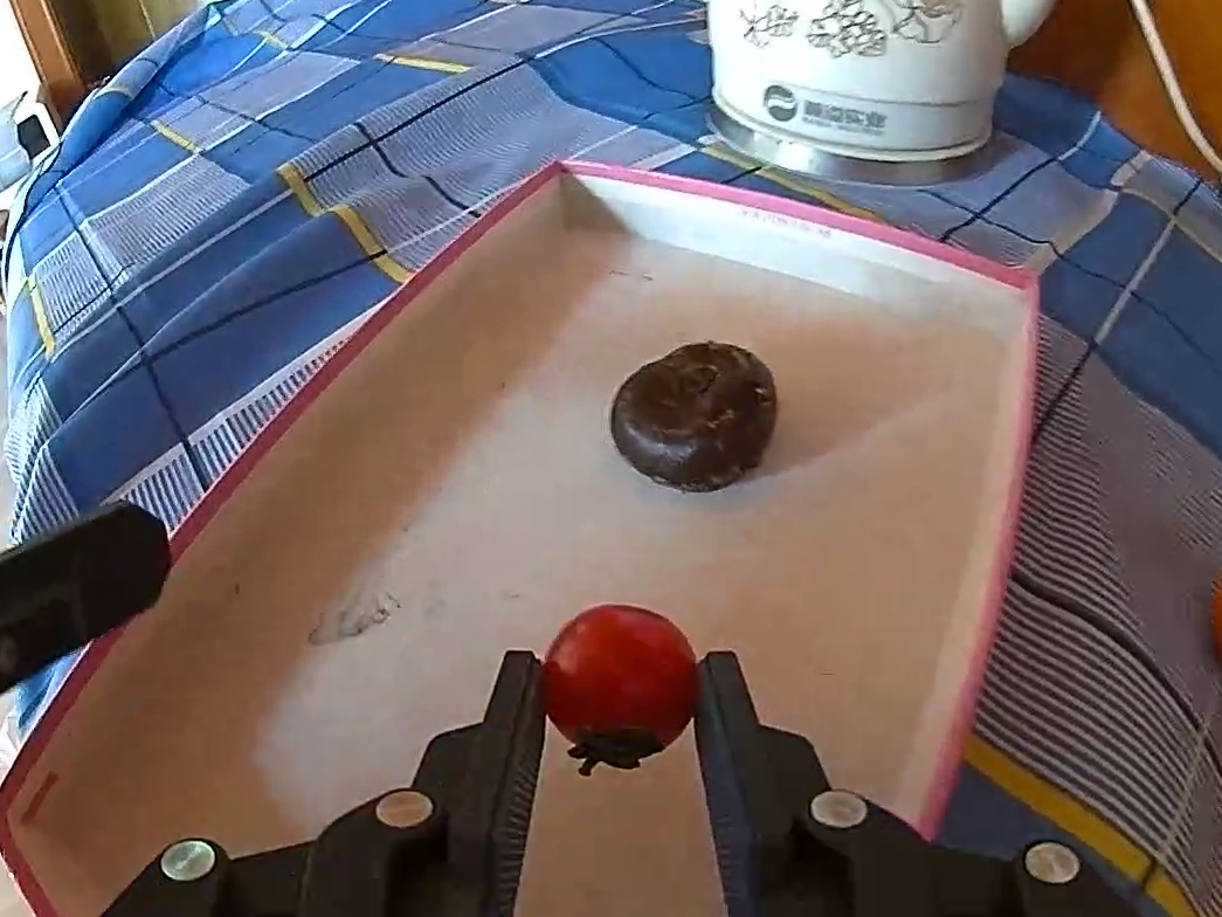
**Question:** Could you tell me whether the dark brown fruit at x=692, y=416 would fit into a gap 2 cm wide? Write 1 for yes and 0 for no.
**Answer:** 0

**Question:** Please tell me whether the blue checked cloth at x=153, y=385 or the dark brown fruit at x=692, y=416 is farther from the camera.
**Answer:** The blue checked cloth, I'd say.

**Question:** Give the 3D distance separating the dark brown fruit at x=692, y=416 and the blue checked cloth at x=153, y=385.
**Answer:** My estimate is 20.0 cm.

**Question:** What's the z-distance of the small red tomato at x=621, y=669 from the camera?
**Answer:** I'd estimate 10.8 cm.

